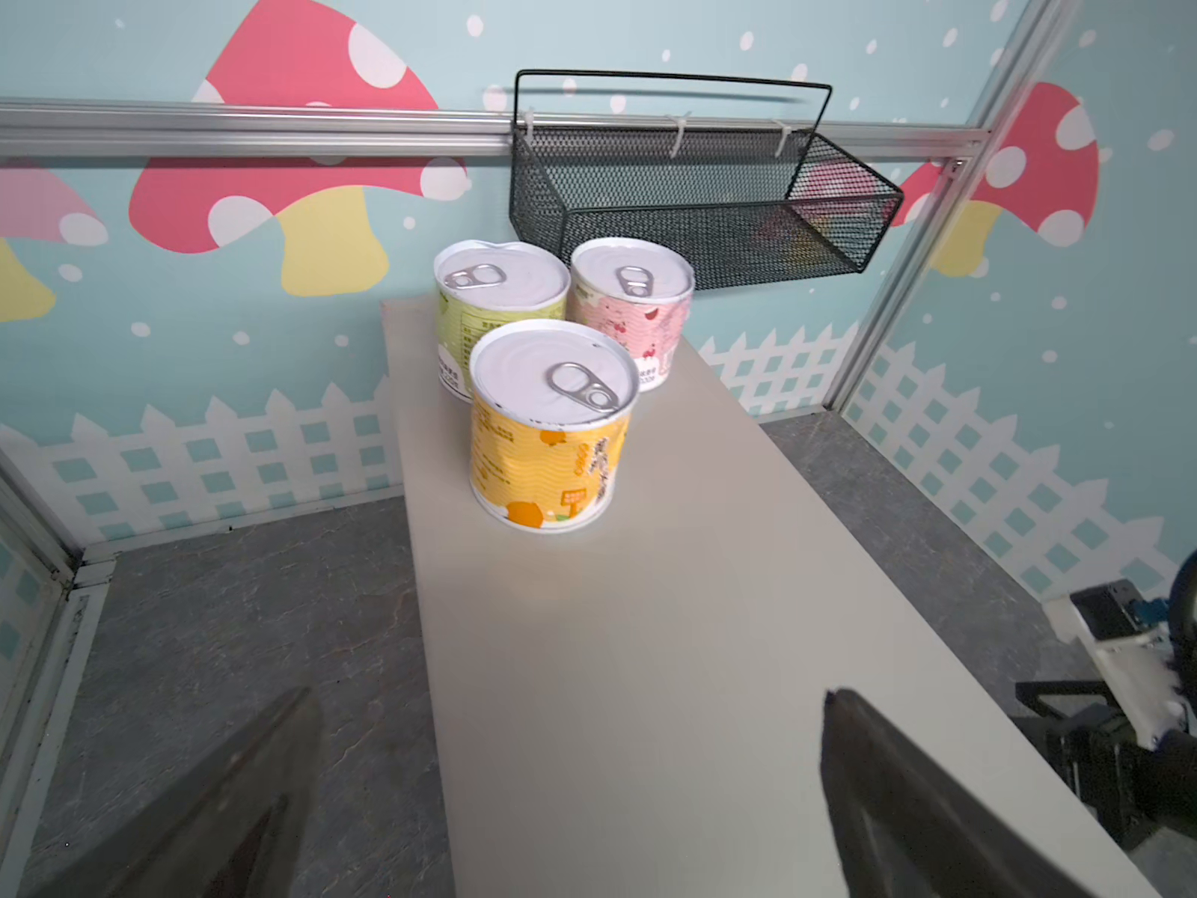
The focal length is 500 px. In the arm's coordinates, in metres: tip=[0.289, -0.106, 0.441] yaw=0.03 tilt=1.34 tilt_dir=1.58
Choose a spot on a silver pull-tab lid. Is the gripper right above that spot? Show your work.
Silver pull-tab lid: pixel (590, 394)
Going straight down, the gripper lands at: (535, 851)
Error right in the image ≈ 0.015 m
Error up in the image ≈ 0.134 m
Image right, in the arm's axes = (cos(yaw), sin(yaw)) = (cos(0.03), sin(0.03)) = (1.000, 0.030)
Image up, in the arm's axes = (-sin(yaw), cos(yaw)) = (-0.030, 1.000)
Move = error right * image right + error up * image up = 0.015 * (1.000, 0.030) + 0.134 * (-0.030, 1.000) = (0.011, 0.134) m
Goal = tip + move = (0.289, -0.106) + (0.011, 0.134) = (0.300, 0.028) m
Distance to move = sqrt(0.011^2 + 0.134^2) = 0.134 m
Lined up (within 0.02 m)? 0.134 >= 0.02, so no
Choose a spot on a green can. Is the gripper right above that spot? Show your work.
Green can: pixel (500, 282)
Going straight down, the gripper lands at: (535, 851)
Error right in the image ≈ -0.031 m
Error up in the image ≈ 0.217 m
Image right, in the arm's axes = (cos(yaw), sin(yaw)) = (cos(0.03), sin(0.03)) = (1.000, 0.030)
Image up, in the arm's axes = (-sin(yaw), cos(yaw)) = (-0.030, 1.000)
Move = error right * image right + error up * image up = -0.031 * (1.000, 0.030) + 0.217 * (-0.030, 1.000) = (-0.038, 0.216) m
Goal = tip + move = (0.289, -0.106) + (-0.038, 0.216) = (0.251, 0.110) m
Distance to move = sqrt((-0.038)^2 + 0.216^2) = 0.219 m
Lined up (within 0.02 m)? 0.219 >= 0.02, so no
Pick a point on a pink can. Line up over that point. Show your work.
Pink can: pixel (630, 275)
Going straight down, the gripper lands at: (535, 851)
Error right in the image ≈ 0.043 m
Error up in the image ≈ 0.242 m
Image right, in the arm's axes = (cos(yaw), sin(yaw)) = (cos(0.03), sin(0.03)) = (1.000, 0.030)
Image up, in the arm's axes = (-sin(yaw), cos(yaw)) = (-0.030, 1.000)
Move = error right * image right + error up * image up = 0.043 * (1.000, 0.030) + 0.242 * (-0.030, 1.000) = (0.036, 0.243) m
Goal = tip + move = (0.289, -0.106) + (0.036, 0.243) = (0.325, 0.137) m
Distance to move = sqrt(0.036^2 + 0.243^2) = 0.246 m
Lined up already (within 0.02 m)? 0.246 >= 0.02, so no
